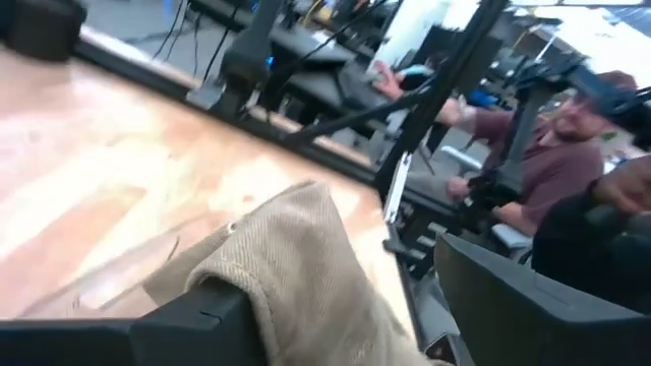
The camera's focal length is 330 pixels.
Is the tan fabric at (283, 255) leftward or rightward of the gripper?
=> Left, I think.
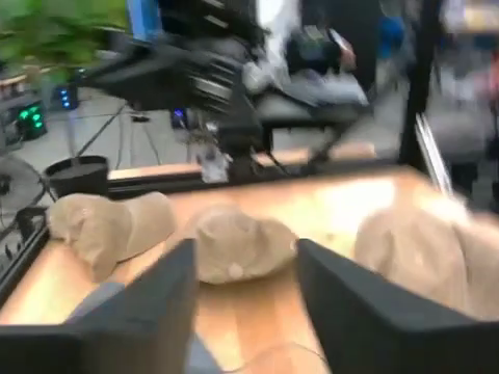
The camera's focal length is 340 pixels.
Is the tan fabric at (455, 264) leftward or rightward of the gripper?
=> Right, I think.
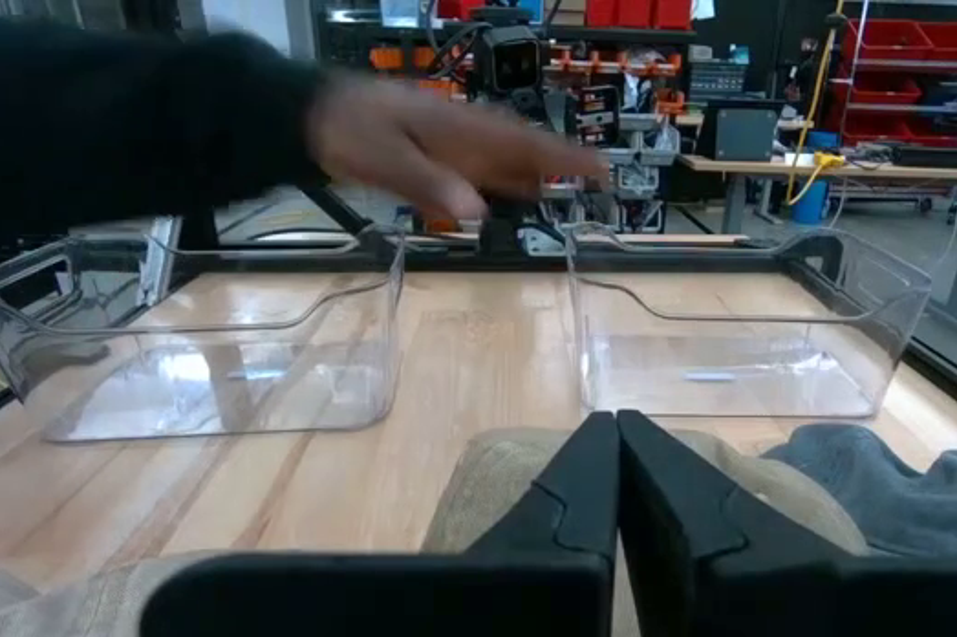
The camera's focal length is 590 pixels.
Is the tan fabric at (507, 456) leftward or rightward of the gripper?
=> Left, I think.
